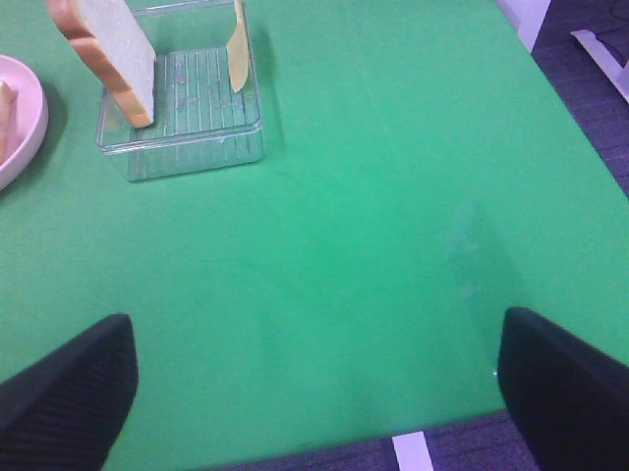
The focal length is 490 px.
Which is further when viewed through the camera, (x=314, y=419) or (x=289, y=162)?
(x=289, y=162)

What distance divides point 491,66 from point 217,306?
13.83 inches

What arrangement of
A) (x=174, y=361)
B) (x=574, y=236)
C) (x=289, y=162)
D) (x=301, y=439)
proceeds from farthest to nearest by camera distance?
(x=289, y=162) → (x=574, y=236) → (x=174, y=361) → (x=301, y=439)

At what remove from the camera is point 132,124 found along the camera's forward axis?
45.0cm

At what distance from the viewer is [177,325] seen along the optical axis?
0.348 metres

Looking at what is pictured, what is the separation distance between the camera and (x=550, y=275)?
0.355m

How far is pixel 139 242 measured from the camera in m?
0.390

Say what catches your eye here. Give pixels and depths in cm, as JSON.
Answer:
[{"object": "floor", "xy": [589, 88], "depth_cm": 156.4}, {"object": "bread", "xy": [108, 53], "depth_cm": 39.7}]

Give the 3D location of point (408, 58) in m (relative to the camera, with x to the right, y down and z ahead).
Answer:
(0.095, -0.163, 0.502)

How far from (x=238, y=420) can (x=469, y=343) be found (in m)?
0.158

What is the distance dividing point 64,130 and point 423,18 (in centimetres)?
38.6

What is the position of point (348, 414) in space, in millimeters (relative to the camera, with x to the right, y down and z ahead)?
(21, 122, 308)

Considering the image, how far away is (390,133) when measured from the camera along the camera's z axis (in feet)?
1.456

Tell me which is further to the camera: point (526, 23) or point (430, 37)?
point (526, 23)

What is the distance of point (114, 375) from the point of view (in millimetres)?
107

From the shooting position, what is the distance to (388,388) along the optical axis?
31.6 centimetres

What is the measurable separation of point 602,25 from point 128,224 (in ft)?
6.252

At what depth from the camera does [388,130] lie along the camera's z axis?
446 mm
